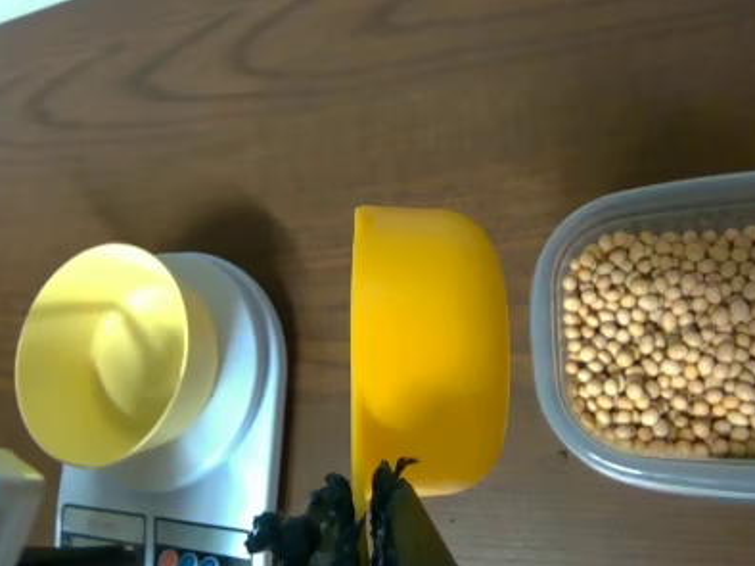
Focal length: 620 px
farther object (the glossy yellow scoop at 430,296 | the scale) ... The scale.
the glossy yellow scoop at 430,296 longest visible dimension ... 5.4 cm.
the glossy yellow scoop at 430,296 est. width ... 2.9 cm.
